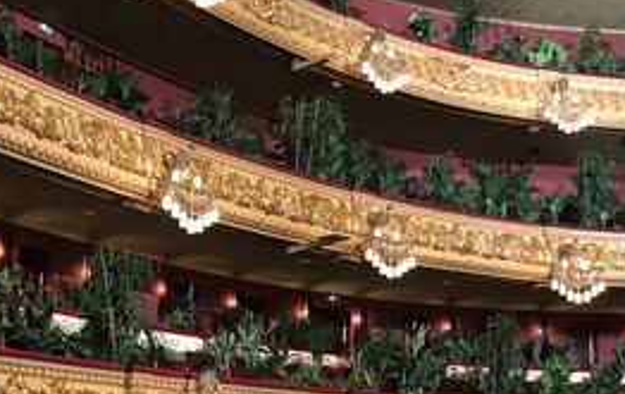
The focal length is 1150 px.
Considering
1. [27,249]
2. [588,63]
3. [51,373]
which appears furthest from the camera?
[588,63]

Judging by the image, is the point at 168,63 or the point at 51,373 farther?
the point at 168,63

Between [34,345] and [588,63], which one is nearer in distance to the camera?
[34,345]

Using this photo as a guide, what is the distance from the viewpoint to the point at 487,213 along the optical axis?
78.2 ft

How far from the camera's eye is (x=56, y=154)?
1445cm

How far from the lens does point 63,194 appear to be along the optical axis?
617 inches

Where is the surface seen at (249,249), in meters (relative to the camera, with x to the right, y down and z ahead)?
(-1.08, 0.90, 19.52)

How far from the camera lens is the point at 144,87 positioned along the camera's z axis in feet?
68.0

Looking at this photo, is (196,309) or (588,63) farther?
(588,63)

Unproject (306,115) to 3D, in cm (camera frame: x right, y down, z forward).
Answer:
(-11, -142, 2043)

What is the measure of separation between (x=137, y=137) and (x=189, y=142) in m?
1.15

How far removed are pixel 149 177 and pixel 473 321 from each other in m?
12.2

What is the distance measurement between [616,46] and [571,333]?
7328 millimetres

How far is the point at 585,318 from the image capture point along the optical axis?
90.1ft

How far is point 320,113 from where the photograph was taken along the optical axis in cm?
2040

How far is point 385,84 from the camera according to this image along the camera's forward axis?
2126cm

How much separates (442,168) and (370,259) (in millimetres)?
5352

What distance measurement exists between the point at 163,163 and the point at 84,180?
173cm

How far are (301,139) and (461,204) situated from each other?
4.80m

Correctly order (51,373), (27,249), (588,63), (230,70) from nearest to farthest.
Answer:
(51,373)
(27,249)
(230,70)
(588,63)

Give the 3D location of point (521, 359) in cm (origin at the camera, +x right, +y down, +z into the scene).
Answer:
(412, 320, 2255)

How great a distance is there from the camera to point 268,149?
22248 millimetres

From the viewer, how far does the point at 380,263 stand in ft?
64.6
